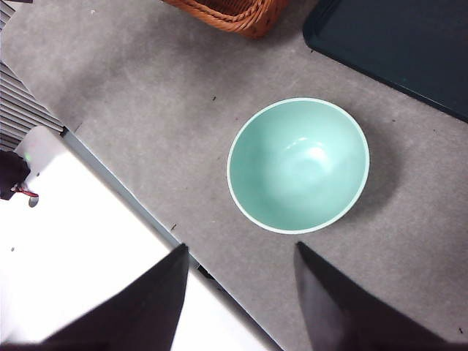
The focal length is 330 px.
how far do the fingers have to go forward to get to the black tray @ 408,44
Use cm.
Answer:
24.1
Left or right of the claw is the black tray?
Answer:
right
How far is it from the fingertips to the teal bowl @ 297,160? Use cm.
Answer:
22.2
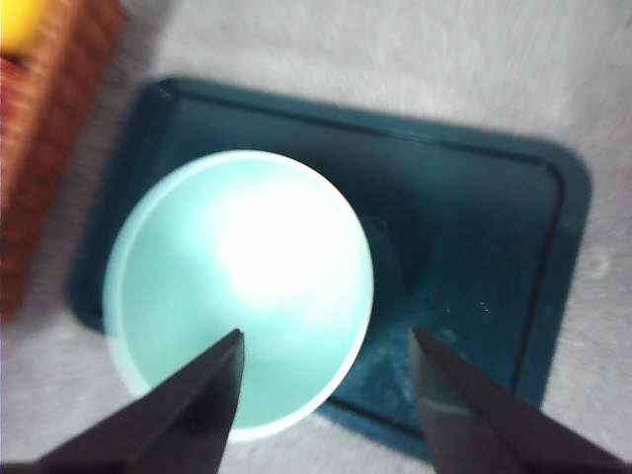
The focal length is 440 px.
how far do the fingers have to go forward to get to the dark tray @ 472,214
Use cm.
Answer:
10.8
Left or right of the claw is the teal bowl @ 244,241?
Answer:
left
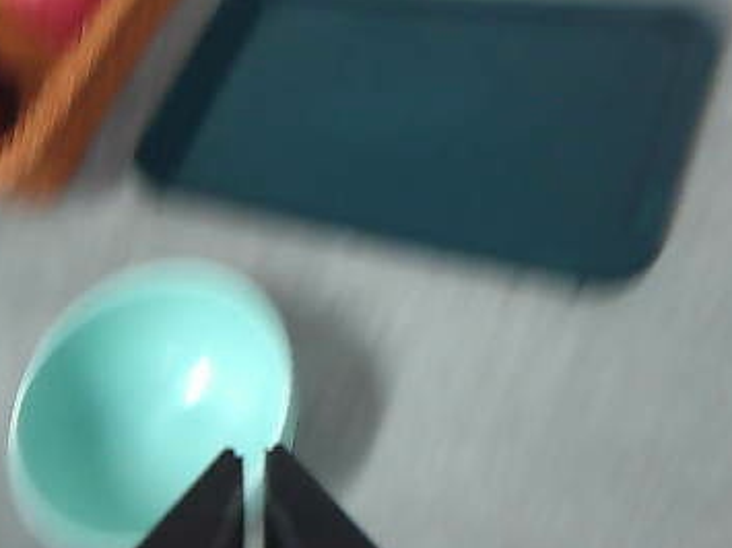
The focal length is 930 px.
how far do the fingers have to go forward to get to the bowl @ 161,369
Use cm.
Answer:
27.2
Left or right of the claw is the dark tray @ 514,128?
Answer:
right
